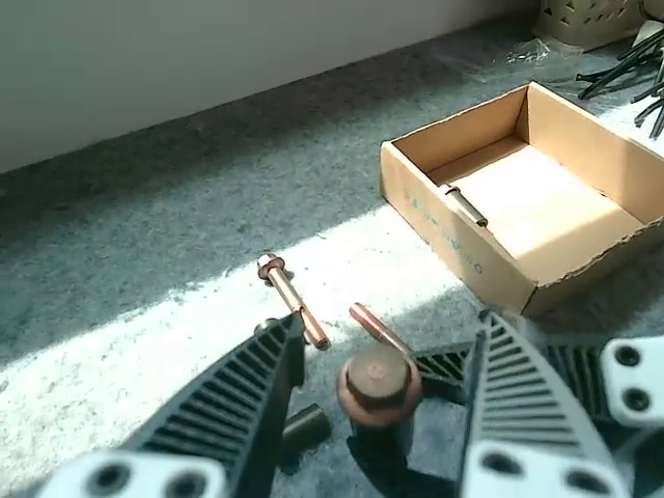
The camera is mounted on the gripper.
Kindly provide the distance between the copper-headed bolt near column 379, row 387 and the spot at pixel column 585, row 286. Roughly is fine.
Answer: approx. 250 mm
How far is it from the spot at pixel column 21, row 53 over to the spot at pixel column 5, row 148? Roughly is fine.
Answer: approx. 88 mm
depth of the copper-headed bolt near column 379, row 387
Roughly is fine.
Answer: approx. 107 mm
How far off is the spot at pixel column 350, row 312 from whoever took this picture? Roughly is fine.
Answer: approx. 302 mm
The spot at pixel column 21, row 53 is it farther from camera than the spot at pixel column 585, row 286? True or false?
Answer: true
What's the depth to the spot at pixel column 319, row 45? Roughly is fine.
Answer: approx. 484 mm
